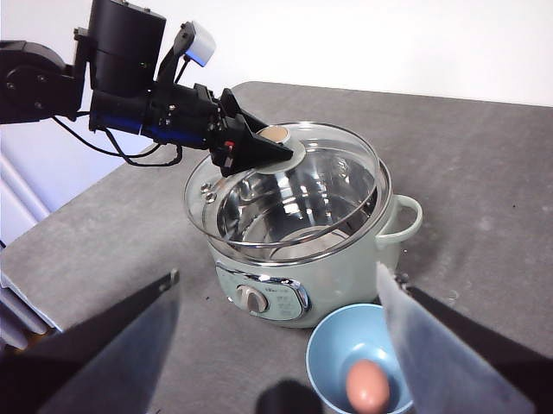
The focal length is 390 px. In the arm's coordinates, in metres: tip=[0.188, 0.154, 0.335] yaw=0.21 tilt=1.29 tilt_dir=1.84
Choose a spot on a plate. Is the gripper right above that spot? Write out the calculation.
Plate: pixel (333, 353)
Going straight down, the gripper lands: below the image
Error right in the image: about 0.005 m
Error up in the image: about 0.151 m
Image right, in the arm's axes = (cos(yaw), sin(yaw)) = (cos(0.21), sin(0.21)) = (0.978, 0.208)
Image up, in the arm's axes = (-sin(yaw), cos(yaw)) = (-0.208, 0.978)
Move = error right * image right + error up * image up = 0.005 * (0.978, 0.208) + 0.151 * (-0.208, 0.978) = (-0.027, 0.149) m
New position = tip + move = (0.188, 0.154) + (-0.027, 0.149) = (0.161, 0.303) m
Distance to move = sqrt((-0.027)^2 + 0.149^2) = 0.151 m
Lined up (within 0.02 m)? 0.151 >= 0.02, so no
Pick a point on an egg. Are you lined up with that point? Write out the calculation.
Egg: pixel (369, 386)
Going straight down, the gripper lands: below the image
Error right in the image: about 0.036 m
Error up in the image: about 0.105 m
Image right, in the arm's axes = (cos(yaw), sin(yaw)) = (cos(0.21), sin(0.21)) = (0.978, 0.208)
Image up, in the arm's axes = (-sin(yaw), cos(yaw)) = (-0.208, 0.978)
Move = error right * image right + error up * image up = 0.036 * (0.978, 0.208) + 0.105 * (-0.208, 0.978) = (0.013, 0.110) m
New position = tip + move = (0.188, 0.154) + (0.013, 0.110) = (0.201, 0.264) m
Distance to move = sqrt(0.013^2 + 0.110^2) = 0.111 m
Lined up (within 0.02 m)? 0.111 >= 0.02, so no
